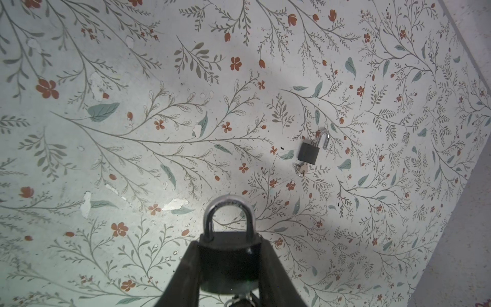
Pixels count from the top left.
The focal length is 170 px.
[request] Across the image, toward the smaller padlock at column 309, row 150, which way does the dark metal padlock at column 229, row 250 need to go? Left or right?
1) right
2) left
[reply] 1
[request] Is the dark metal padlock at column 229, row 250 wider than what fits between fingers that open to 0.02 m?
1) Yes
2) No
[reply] 1
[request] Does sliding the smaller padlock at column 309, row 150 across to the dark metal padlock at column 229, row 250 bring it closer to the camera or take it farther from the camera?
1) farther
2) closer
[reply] 2
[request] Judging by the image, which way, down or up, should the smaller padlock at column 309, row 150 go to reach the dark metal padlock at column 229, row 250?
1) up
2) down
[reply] 2
